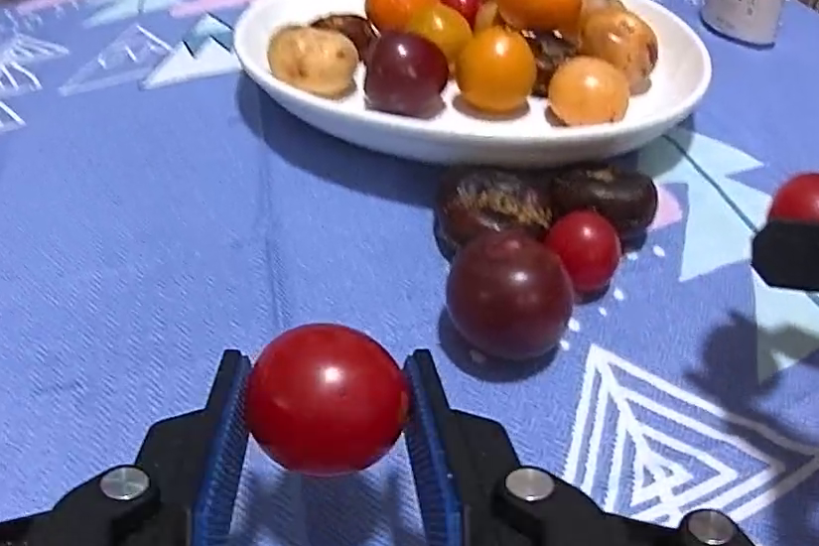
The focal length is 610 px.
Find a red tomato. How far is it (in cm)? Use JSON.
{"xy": [328, 398], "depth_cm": 10.3}
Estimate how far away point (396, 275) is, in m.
0.215
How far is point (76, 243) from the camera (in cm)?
24.3
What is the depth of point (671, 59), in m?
0.291
